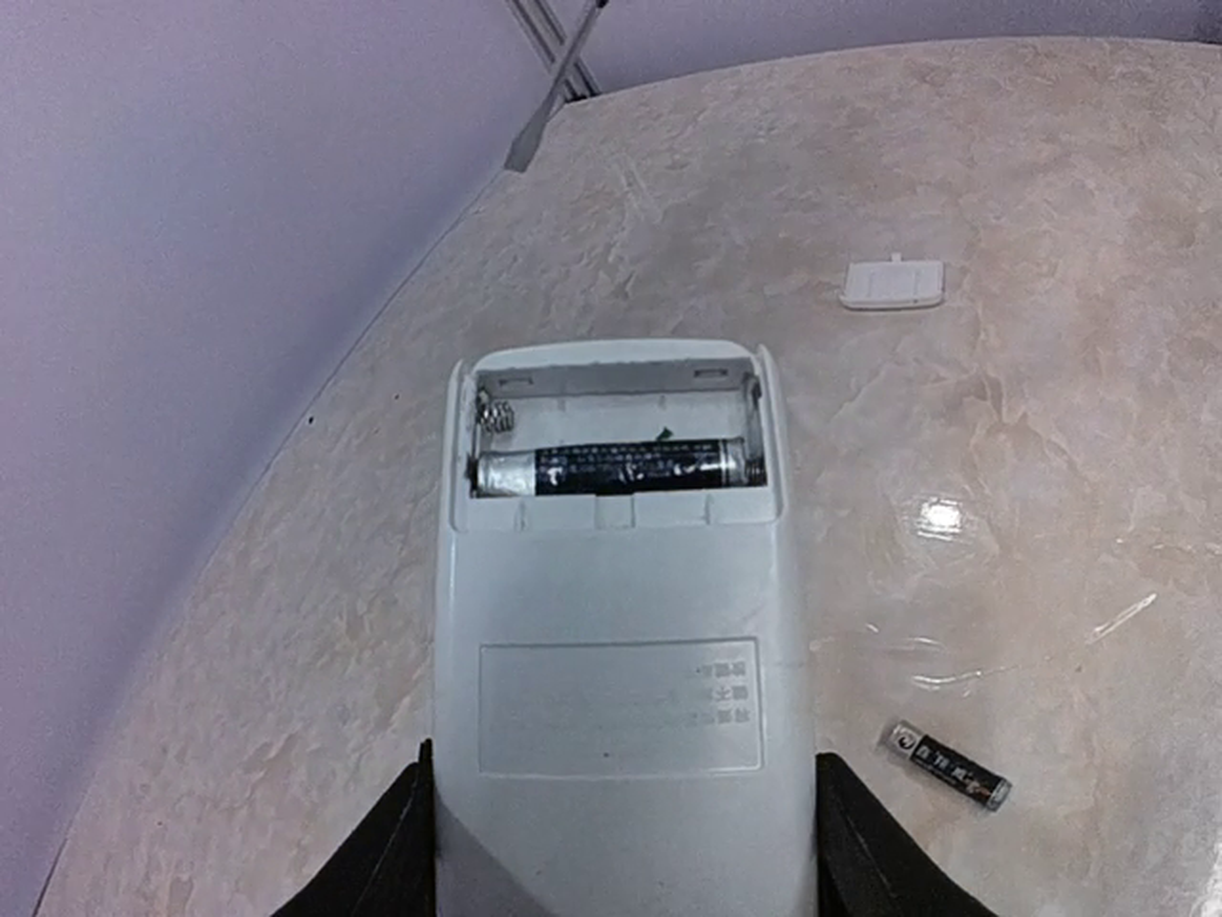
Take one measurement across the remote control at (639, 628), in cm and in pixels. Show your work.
Physical size ≈ 5.2 cm
Edges: (434, 631), (803, 626)
Apparent size = √((803 − 434)² + (631 − 626)²) = 369 px
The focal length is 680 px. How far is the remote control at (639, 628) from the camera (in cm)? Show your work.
Distance from the camera = focal length × physical size ÷ apparent size = 680 × 5.2 ÷ 369 = 9.6 cm
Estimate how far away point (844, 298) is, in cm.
30.7
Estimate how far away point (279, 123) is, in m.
0.488
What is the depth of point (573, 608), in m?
0.092
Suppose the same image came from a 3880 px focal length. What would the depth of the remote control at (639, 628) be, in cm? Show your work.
Distance from the camera = focal length × physical size ÷ apparent size = 3880 × 5.2 ÷ 369 = 54.7 cm
